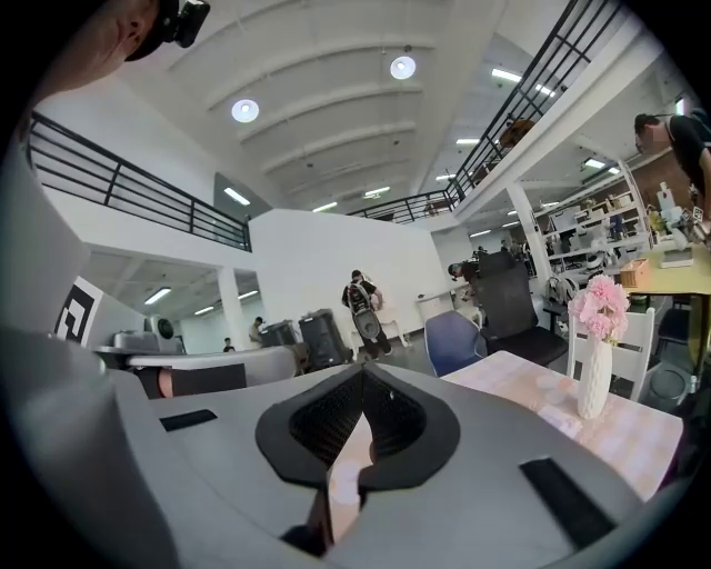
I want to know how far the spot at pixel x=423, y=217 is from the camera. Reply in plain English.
Looking through the camera, the spot at pixel x=423, y=217 is about 473 cm away.
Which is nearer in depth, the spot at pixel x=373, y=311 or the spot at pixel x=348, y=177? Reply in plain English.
Comparing the spot at pixel x=373, y=311 with the spot at pixel x=348, y=177, the nearer to the camera is the spot at pixel x=373, y=311.
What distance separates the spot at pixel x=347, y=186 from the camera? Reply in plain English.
The camera's distance to the spot at pixel x=347, y=186 comes out to 659 cm.
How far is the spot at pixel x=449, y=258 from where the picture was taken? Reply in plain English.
From the lens, the spot at pixel x=449, y=258 is about 538 cm away.
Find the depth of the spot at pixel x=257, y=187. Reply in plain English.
The camera depth at the spot at pixel x=257, y=187 is 443 cm.
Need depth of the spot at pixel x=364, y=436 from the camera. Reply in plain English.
The spot at pixel x=364, y=436 lies at roughly 39 cm from the camera.
